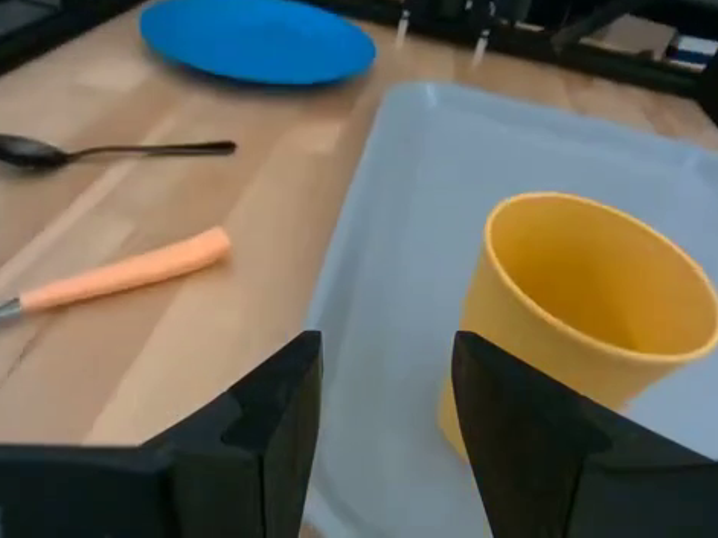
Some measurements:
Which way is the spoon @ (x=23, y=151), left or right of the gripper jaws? left
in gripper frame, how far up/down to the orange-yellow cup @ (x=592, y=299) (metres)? 0.027m down
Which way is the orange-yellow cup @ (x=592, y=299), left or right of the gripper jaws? right
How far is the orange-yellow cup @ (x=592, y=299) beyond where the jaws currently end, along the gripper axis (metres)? approx. 0.092m
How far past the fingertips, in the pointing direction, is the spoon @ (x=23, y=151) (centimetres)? approx. 22.2cm
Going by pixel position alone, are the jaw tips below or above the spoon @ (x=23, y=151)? below
